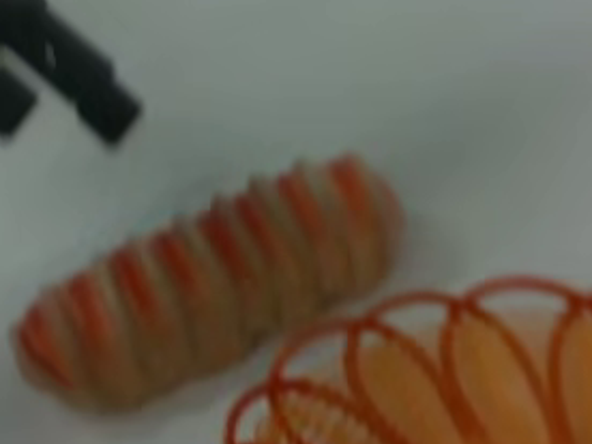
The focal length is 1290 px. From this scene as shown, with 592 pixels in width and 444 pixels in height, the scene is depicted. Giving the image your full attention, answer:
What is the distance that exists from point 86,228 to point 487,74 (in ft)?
0.629

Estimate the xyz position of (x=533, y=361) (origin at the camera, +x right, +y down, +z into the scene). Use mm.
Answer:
(72, 42, 401)

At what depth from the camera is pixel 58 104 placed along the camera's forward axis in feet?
2.255

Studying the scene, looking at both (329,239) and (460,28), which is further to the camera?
(460,28)

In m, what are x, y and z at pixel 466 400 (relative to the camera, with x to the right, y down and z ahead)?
(0.052, 0.055, 0.405)

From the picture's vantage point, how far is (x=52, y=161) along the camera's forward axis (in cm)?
63.8

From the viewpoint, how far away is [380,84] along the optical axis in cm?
60.1

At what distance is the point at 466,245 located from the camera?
48.9cm

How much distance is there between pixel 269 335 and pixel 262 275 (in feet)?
0.087

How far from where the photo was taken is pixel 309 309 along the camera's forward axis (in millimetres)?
470

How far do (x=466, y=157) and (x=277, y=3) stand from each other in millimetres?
209

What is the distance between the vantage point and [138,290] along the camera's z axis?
1.489 feet

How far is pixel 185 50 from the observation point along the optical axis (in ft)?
2.271

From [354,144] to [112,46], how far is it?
21.3 centimetres

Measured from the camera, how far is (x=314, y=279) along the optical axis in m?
0.464

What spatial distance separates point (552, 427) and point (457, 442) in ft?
0.093

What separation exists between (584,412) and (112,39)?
0.422 meters

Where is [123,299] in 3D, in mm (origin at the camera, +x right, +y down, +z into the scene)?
(-61, 27, 453)

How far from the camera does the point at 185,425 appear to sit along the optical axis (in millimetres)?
456

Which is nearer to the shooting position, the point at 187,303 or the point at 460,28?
the point at 187,303
